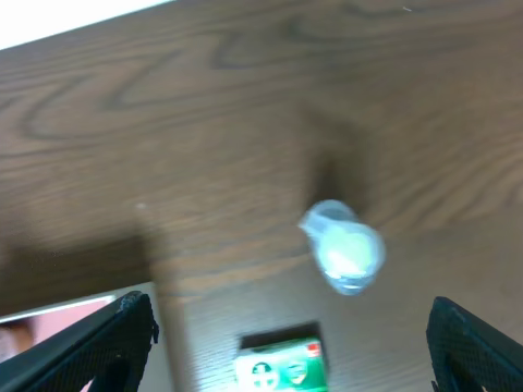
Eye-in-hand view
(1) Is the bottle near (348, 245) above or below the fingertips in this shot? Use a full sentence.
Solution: In the shot, the bottle near (348, 245) is above the fingertips.
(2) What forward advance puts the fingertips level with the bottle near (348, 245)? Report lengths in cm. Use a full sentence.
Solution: Looking down the gripper's axis, the fingertips are behind the bottle near (348, 245) by 14.1 cm.
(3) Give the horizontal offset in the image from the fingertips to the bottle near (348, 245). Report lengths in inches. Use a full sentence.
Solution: The TCP must translate sideways to align with the bottle near (348, 245), by 1.7 in right.
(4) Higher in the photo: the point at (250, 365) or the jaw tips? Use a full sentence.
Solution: In the photo, the jaw tips appear higher than the point at (250, 365).
